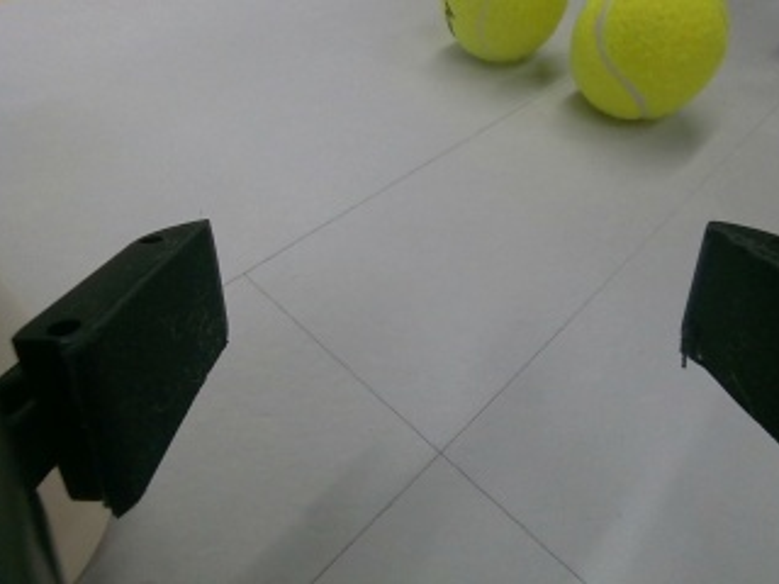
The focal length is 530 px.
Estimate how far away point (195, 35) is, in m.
0.299
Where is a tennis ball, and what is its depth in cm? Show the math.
Pixel: (648, 42)
Edge pixels: (570, 59), (721, 59)
Size in the image = 721 − 570 = 151 px
Physical size ≈ 6.3 cm
Depth = focal length × physical size / size in the image = 530 × 6.3 / 151 = 22.1 cm
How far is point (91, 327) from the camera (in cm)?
6.2
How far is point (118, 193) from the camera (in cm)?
20.4
